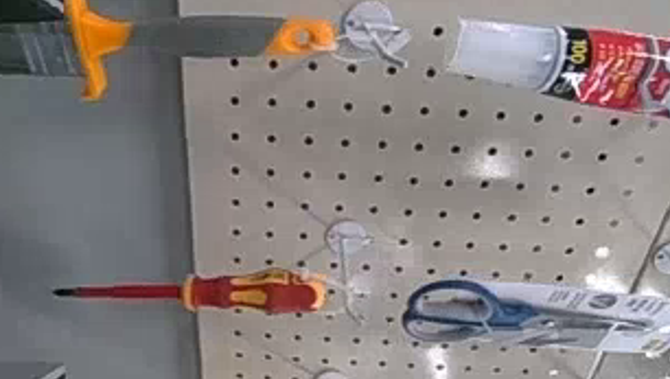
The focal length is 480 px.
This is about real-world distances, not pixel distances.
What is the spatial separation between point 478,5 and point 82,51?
0.846 ft

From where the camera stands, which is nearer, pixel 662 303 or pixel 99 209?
pixel 662 303

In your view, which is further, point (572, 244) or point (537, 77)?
point (572, 244)

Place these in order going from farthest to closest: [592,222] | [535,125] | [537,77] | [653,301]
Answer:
1. [592,222]
2. [535,125]
3. [653,301]
4. [537,77]

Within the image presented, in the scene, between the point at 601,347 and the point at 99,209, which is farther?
the point at 99,209

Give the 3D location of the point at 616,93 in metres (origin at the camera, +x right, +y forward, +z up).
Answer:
(0.151, 0.271, 0.052)

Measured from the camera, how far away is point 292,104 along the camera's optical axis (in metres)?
0.36

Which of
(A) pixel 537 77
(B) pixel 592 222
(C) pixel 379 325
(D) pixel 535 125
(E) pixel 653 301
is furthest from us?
(C) pixel 379 325

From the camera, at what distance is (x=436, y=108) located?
14.43 inches

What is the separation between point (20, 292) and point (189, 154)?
0.863ft

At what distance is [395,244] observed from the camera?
41.8cm

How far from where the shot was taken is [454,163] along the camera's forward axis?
1.269 ft

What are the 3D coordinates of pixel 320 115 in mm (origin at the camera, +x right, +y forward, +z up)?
(-12, 365, 57)

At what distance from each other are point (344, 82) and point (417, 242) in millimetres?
154

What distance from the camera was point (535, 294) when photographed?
0.34 metres

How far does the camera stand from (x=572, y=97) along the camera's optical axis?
0.27m

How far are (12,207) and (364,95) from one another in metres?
0.34

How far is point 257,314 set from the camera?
44.8cm

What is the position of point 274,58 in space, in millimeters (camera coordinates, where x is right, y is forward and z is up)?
(-45, 345, 96)

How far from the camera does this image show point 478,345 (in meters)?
0.47

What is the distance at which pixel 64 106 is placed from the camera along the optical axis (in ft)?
1.24

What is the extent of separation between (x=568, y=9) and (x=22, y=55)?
351 mm
